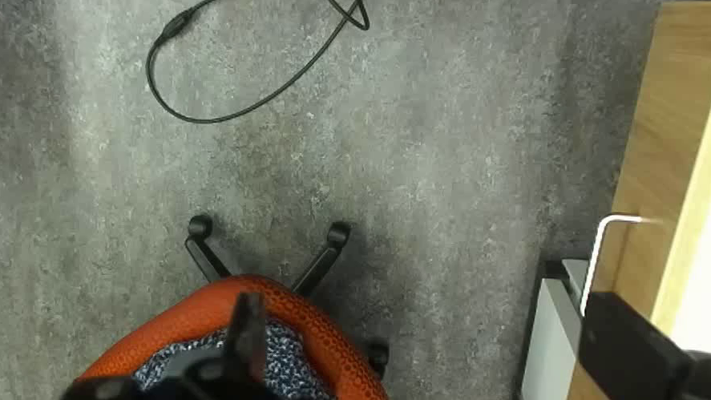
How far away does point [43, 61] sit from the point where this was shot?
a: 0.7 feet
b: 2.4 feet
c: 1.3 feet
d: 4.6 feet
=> d
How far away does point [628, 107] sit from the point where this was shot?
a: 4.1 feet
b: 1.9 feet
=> a
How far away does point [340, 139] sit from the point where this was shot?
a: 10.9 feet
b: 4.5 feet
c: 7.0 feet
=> b
